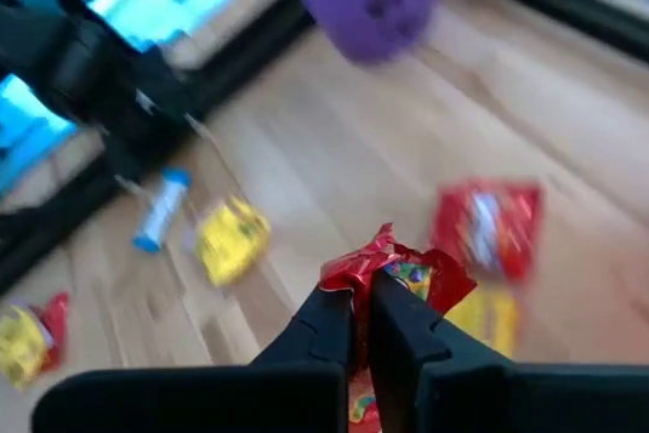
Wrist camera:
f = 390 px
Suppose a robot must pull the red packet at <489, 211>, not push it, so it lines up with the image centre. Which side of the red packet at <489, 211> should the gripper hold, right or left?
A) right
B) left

B

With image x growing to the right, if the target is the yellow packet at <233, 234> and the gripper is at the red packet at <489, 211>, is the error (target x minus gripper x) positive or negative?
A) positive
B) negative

B

